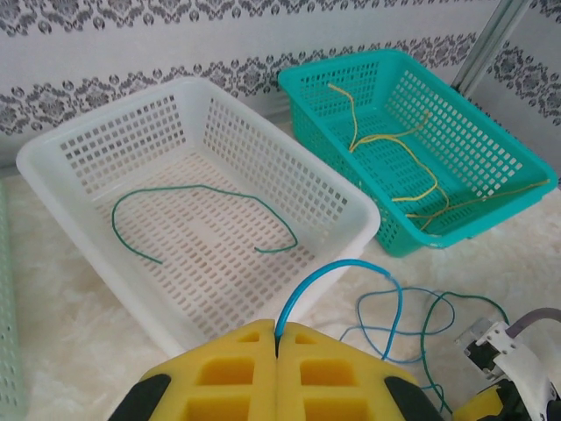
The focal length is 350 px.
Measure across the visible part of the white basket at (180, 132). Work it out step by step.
True size ≈ 26.3 cm
Opposite edges: (98, 272), (282, 131)
Size in pixels = sqrt((282 - 98)^2 + (272 - 131)^2) = 232 px
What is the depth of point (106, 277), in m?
0.302
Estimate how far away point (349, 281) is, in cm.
44.6
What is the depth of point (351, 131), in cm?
61.8
